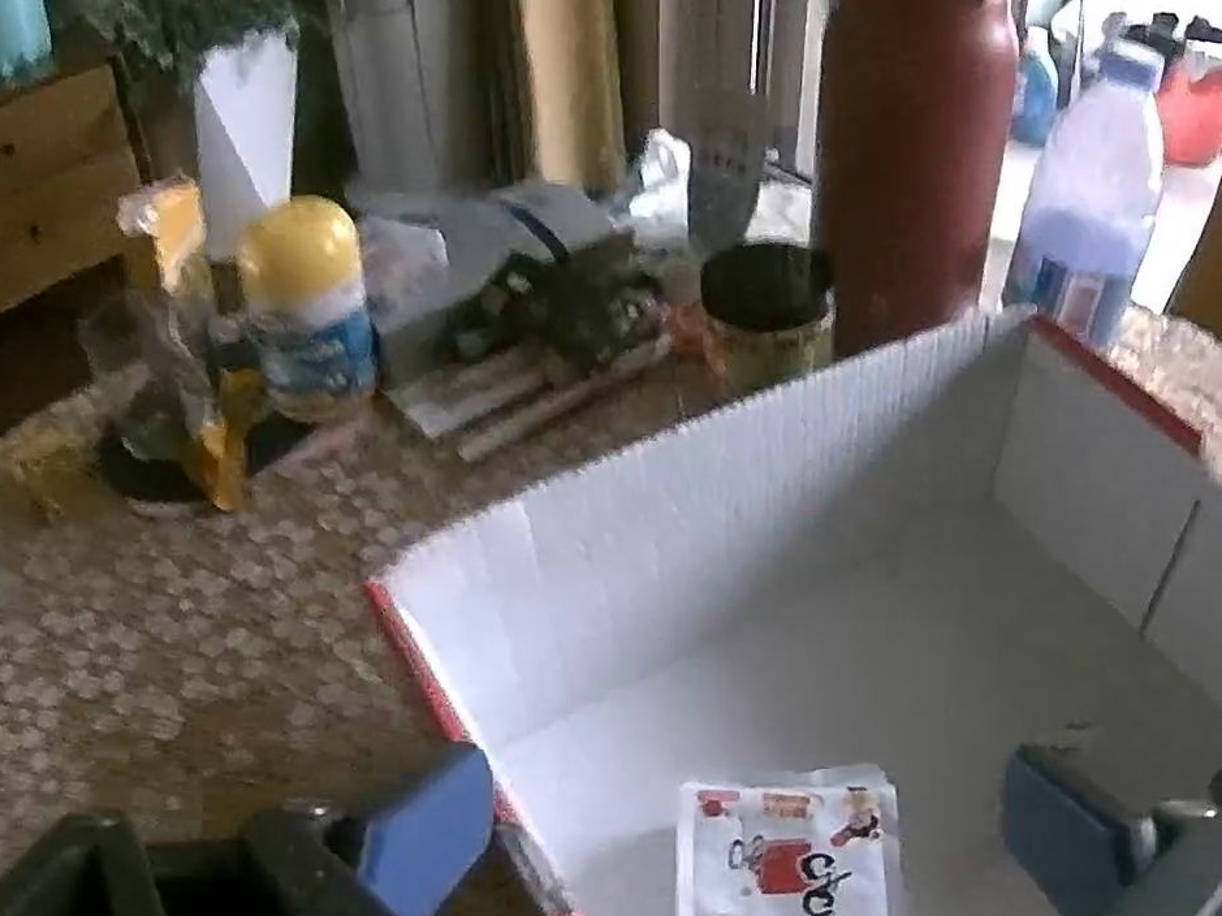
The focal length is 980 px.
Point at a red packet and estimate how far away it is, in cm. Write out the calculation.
Pixel: (789, 897)
Edges: (677, 897), (893, 894)
Apparent span = √((893 - 677)² + (897 - 894)²) = 216 px
Real span ≈ 6.5 cm
Depth = focal length · real span / apparent span = 980 · 6.5 / 216 = 29.5 cm
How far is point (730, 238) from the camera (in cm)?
54.4
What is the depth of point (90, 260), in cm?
124.3
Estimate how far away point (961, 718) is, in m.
0.360
